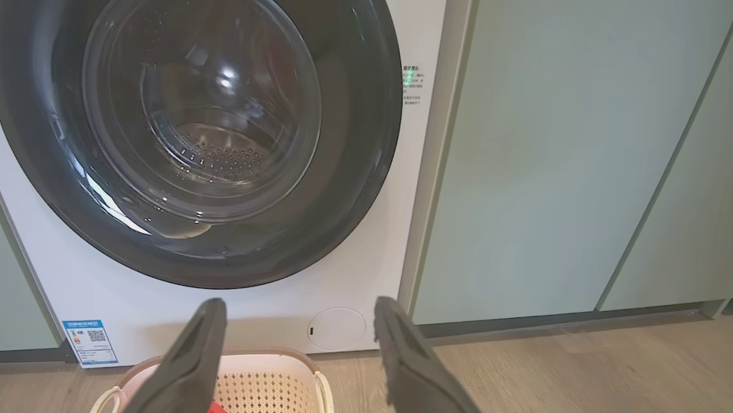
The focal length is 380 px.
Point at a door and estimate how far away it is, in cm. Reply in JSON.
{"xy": [359, 191], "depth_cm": 51.1}
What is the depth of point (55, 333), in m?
0.659
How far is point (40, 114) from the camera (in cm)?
44.9
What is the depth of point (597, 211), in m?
0.647
